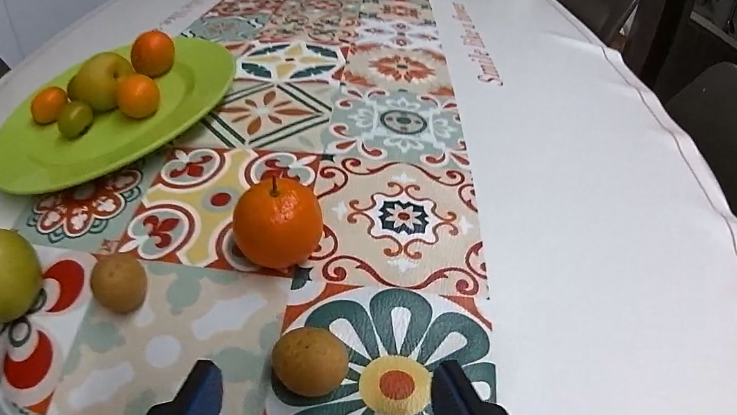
Q1. Before the grasp: does the orange at (275, 224) fit within a 2 centimeters grip aperture? Return a boolean.
A1. false

Q2. 1 centimeter of clearance, enough for the small brown round fruit at (308, 357)? Return a boolean.
A2. false

Q3. Please report the distance between the lens and the green plate at (29, 157).
A3. 23.4 centimeters

Q4. If you measured from the camera, would the small brown round fruit at (308, 357) or the orange at (275, 224) be closer?
A4. the small brown round fruit

